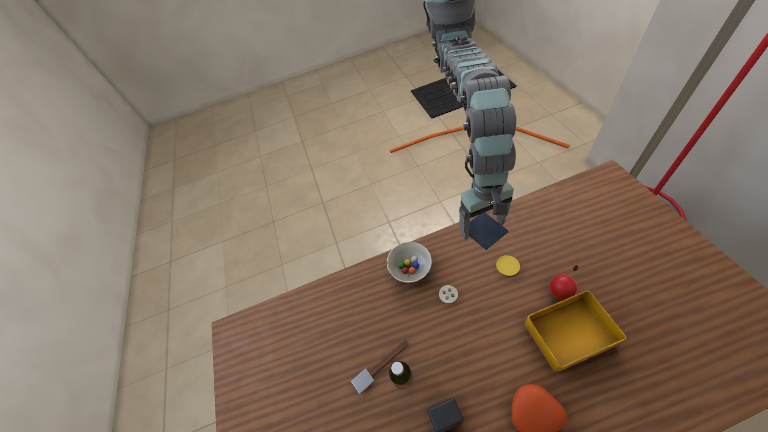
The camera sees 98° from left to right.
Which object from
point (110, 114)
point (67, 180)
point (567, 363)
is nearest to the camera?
point (567, 363)

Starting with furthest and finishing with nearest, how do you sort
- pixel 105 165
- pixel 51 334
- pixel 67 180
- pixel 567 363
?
pixel 105 165
pixel 67 180
pixel 51 334
pixel 567 363

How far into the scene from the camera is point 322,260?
7.141 ft

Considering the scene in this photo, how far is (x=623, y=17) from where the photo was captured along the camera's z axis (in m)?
2.087

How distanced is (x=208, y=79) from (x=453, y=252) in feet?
10.587

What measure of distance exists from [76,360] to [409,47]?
3611 mm

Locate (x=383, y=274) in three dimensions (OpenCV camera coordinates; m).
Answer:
(-0.002, 0.203, 1.164)

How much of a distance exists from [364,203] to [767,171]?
1992mm

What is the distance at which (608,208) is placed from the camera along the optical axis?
1.177 m

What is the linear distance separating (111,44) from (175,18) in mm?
573

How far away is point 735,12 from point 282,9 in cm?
308.8

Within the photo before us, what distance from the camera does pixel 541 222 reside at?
1.186 metres

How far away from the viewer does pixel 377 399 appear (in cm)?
94.2

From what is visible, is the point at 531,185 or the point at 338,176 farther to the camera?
the point at 338,176

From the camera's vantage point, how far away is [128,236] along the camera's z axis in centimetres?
247.7

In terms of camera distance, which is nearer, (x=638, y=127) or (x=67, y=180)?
(x=638, y=127)

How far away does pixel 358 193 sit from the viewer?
2.463 meters

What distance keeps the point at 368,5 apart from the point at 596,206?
3.058m

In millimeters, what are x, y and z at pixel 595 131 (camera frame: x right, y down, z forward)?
(1547, -618, 2456)

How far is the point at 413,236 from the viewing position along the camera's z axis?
2175mm

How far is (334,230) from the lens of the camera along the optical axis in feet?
7.551

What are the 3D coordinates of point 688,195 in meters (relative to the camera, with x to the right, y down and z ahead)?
(1.561, -0.105, 1.721)

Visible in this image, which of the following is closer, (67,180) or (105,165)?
(67,180)
